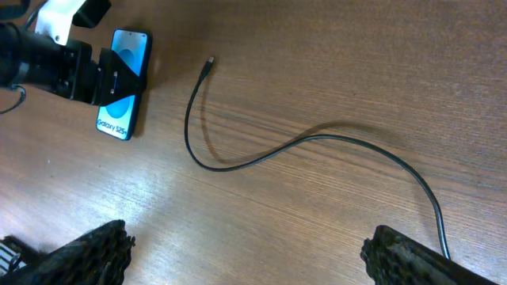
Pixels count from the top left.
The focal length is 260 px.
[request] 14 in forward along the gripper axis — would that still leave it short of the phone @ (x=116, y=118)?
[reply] No.
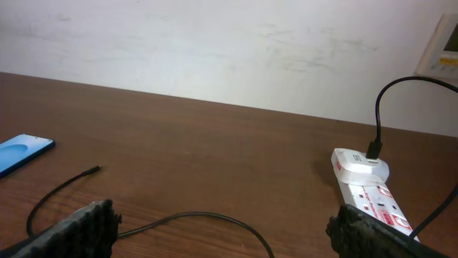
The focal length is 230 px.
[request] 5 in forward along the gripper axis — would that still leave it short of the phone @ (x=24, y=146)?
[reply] Yes.
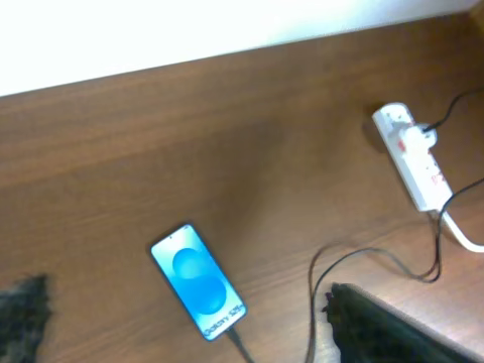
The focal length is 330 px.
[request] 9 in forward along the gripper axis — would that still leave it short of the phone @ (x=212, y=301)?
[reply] Yes.
